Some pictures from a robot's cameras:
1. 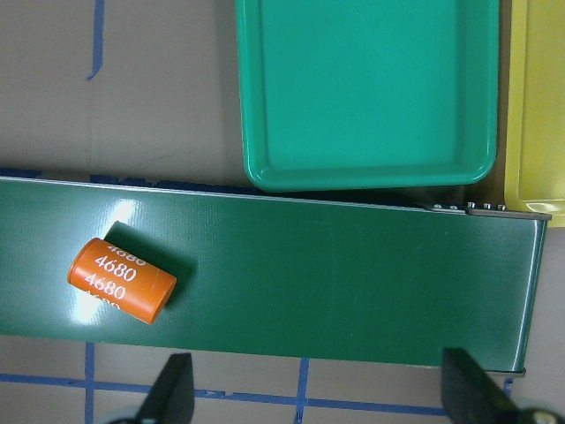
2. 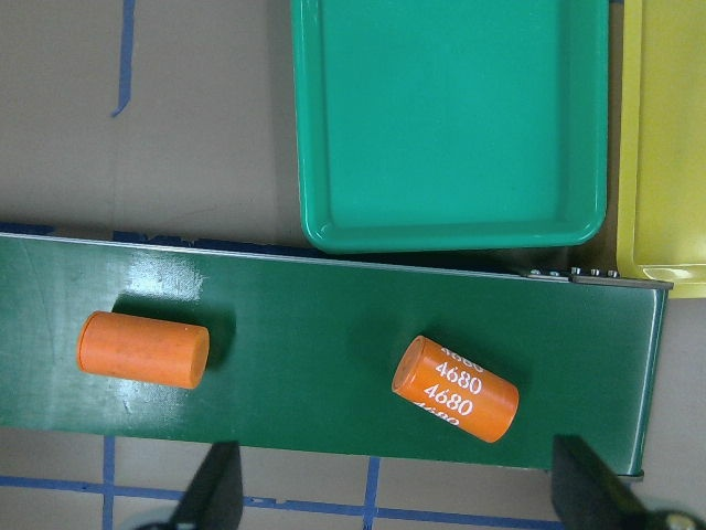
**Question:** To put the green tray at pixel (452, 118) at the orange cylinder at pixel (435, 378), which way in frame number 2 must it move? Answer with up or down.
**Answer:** down

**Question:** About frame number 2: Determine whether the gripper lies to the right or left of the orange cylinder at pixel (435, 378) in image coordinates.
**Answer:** left

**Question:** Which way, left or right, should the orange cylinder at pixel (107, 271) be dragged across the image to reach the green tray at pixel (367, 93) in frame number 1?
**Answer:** right

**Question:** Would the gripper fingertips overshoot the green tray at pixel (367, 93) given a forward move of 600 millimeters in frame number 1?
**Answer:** yes

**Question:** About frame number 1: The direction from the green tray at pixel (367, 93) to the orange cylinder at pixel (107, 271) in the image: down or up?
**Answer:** down

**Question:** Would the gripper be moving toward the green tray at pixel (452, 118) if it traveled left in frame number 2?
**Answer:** no

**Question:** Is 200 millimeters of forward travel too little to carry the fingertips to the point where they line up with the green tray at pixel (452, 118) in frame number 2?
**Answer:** yes

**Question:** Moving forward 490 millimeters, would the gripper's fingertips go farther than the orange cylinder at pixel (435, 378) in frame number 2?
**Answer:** yes

